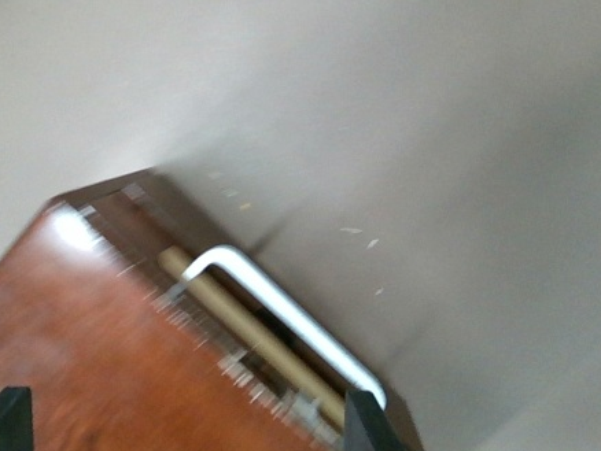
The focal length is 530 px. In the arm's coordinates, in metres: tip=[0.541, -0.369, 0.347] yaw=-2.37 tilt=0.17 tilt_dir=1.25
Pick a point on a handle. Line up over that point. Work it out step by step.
Handle: pixel (287, 307)
Going straight down, the gripper lands at: (268, 205)
Error right in the picture ~ 0.022 m
Error up in the picture ~ -0.041 m
Picture right, in the arm's axes = (cos(yaw), sin(yaw)) = (cos(-2.37), sin(-2.37)) = (-0.717, -0.697)
Picture up, in the arm's axes = (-sin(yaw), cos(yaw)) = (0.697, -0.717)
Move = error right * picture right + error up * picture up = 0.022 * (-0.717, -0.697) + (-0.041) * (0.697, -0.717) = (-0.044, 0.014) m
Target = tip + move = (0.541, -0.369) + (-0.044, 0.014) = (0.497, -0.355) m
Length of the move = sqrt((-0.044)**2 + 0.014**2) = 0.046 m
Lined up to begin with (within 0.02 m)? 0.046 >= 0.02, so no
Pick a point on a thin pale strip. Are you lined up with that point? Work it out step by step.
Thin pale strip: pixel (247, 326)
Going straight down, the gripper lands at: (268, 205)
Error right in the picture ~ -0.004 m
Error up in the picture ~ -0.056 m
Picture right, in the arm's axes = (cos(yaw), sin(yaw)) = (cos(-2.37), sin(-2.37)) = (-0.717, -0.697)
Picture up, in the arm's axes = (-sin(yaw), cos(yaw)) = (0.697, -0.717)
Move = error right * picture right + error up * picture up = -0.004 * (-0.717, -0.697) + (-0.056) * (0.697, -0.717) = (-0.036, 0.043) m
Target = tip + move = (0.541, -0.369) + (-0.036, 0.043) = (0.505, -0.326) m
Length of the move = sqrt((-0.036)**2 + 0.043**2) = 0.056 m
Lined up (within 0.02 m)? 0.056 >= 0.02, so no
